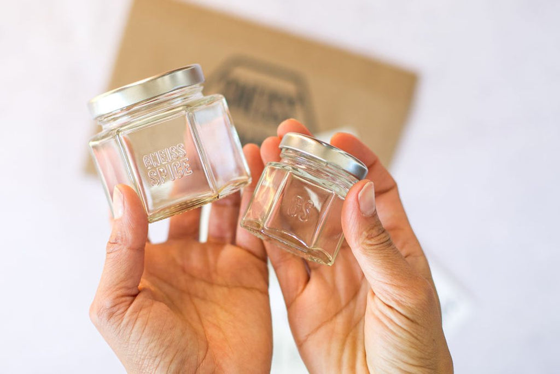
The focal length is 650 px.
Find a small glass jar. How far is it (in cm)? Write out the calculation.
Pixel: (167, 143)
Edge pixels: (89, 102), (247, 183)
Span in pixels = √((247 - 89)² + (183 - 102)²) = 178 px
Actual span ≈ 9.0 cm
Distance = focal length × actual span / span in pixels = 650 × 9.0 / 178 = 32.9 cm
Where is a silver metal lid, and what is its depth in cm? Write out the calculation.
Pixel: (145, 90)
Edge pixels: (89, 108), (201, 70)
Span in pixels = √((201 - 89)² + (108 - 70)²) = 118 px
Actual span ≈ 5.8 cm
Distance = focal length × actual span / span in pixels = 650 × 5.8 / 118 = 31.9 cm
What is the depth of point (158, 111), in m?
0.329
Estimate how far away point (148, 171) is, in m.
0.329
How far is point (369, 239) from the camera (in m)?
0.304
